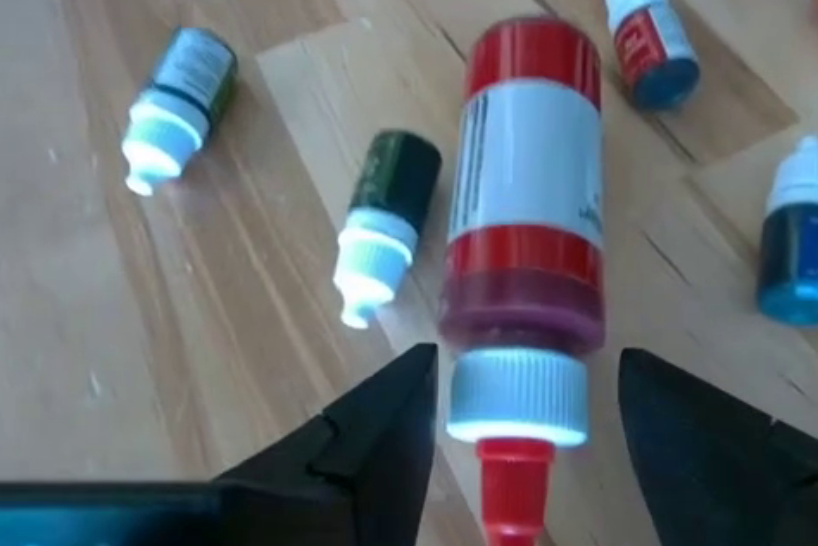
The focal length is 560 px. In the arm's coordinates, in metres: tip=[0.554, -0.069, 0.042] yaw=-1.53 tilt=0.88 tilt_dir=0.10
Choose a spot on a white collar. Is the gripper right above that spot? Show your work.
White collar: pixel (516, 394)
Going straight down, the gripper lands at: (540, 375)
Offset right in the picture ~ -0.004 m
Offset up in the picture ~ -0.010 m
Picture right, in the arm's axes = (cos(yaw), sin(yaw)) = (cos(-1.53), sin(-1.53)) = (0.041, -0.999)
Picture up, in the arm's axes = (-sin(yaw), cos(yaw)) = (0.999, 0.041)
Move = offset right * picture right + offset up * picture up = -0.004 * (0.041, -0.999) + (-0.010) * (0.999, 0.041) = (-0.010, 0.004) m
Goal = tip + move = (0.554, -0.069) + (-0.010, 0.004) = (0.544, -0.065) m
Distance to move = sqrt((-0.010)**2 + 0.004**2) = 0.011 m
Lined up (within 0.02 m)? 0.011 < 0.02, so yes
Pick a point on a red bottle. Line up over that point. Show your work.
Red bottle: pixel (528, 187)
Going straight down, the gripper lands at: (540, 375)
Offset right in the picture ~ -0.001 m
Offset up in the picture ~ 0.028 m
Picture right, in the arm's axes = (cos(yaw), sin(yaw)) = (cos(-1.53), sin(-1.53)) = (0.041, -0.999)
Picture up, in the arm's axes = (-sin(yaw), cos(yaw)) = (0.999, 0.041)
Move = offset right * picture right + offset up * picture up = -0.001 * (0.041, -0.999) + 0.028 * (0.999, 0.041) = (0.028, 0.002) m
Goal = tip + move = (0.554, -0.069) + (0.028, 0.002) = (0.582, -0.067) m
Distance to move = sqrt(0.028**2 + 0.002**2) = 0.028 m
Lined up before moving (within 0.02 m)? 0.028 >= 0.02, so no
